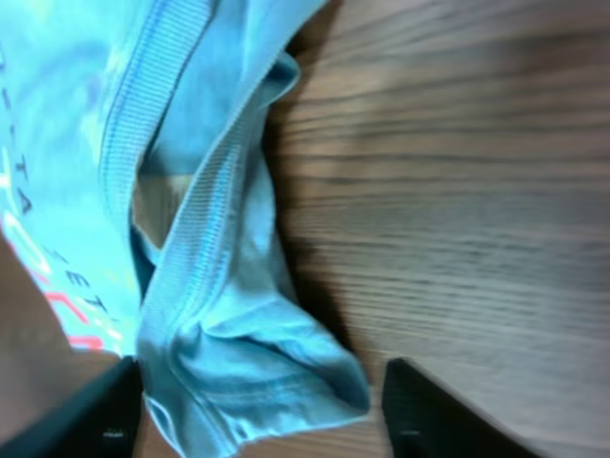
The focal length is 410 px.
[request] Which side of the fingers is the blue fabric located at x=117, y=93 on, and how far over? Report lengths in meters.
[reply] left: 0.047 meters
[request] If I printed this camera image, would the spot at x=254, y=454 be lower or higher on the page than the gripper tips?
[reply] lower
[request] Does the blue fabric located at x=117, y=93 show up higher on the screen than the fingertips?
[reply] yes
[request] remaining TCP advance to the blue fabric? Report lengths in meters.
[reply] approximately 0.068 meters
